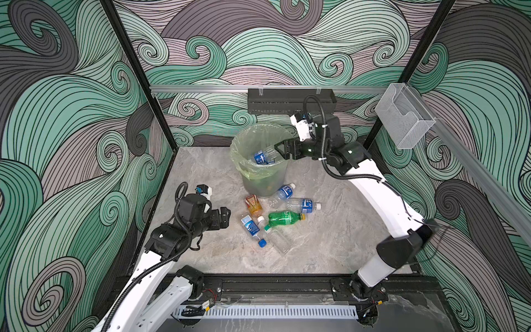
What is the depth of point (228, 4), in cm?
74.0
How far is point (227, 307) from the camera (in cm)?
71.8
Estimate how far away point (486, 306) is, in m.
0.609
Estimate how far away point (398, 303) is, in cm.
72.2
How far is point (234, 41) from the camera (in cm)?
83.1
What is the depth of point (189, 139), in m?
1.239
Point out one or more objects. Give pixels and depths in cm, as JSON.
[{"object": "orange juice bottle", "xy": [255, 207], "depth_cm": 91.7}, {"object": "white slotted cable duct", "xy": [337, 311], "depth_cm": 71.2}, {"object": "clear empty bottle white cap", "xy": [281, 241], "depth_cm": 86.5}]
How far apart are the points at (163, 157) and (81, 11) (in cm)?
67.7
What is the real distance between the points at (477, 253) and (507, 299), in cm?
12.1
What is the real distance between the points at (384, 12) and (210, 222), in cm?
97.0
